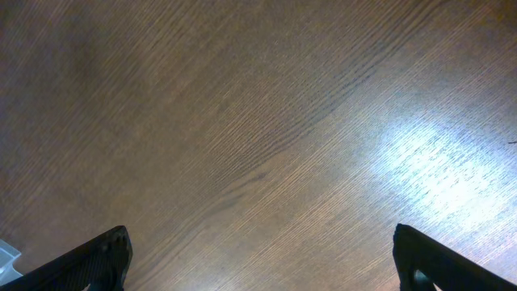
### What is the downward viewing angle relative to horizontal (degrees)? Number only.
76

